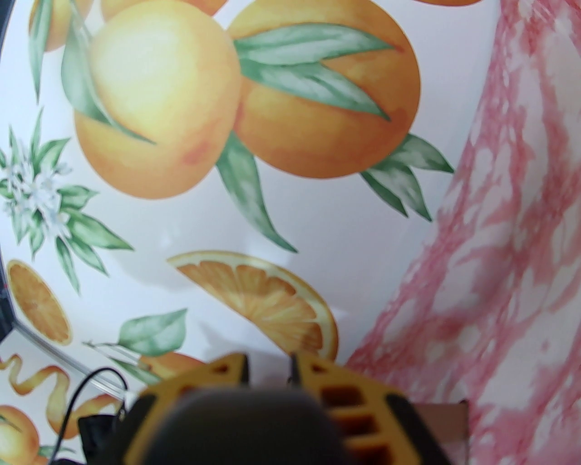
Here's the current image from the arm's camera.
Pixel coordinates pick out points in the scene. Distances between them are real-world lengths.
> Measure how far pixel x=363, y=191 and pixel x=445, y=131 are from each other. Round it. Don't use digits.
fifteen centimetres
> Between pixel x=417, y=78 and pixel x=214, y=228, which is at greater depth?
pixel x=214, y=228
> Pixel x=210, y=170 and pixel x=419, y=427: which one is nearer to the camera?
pixel x=419, y=427
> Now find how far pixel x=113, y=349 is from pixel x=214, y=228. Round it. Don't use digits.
forty-eight centimetres
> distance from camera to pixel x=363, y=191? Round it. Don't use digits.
forty centimetres
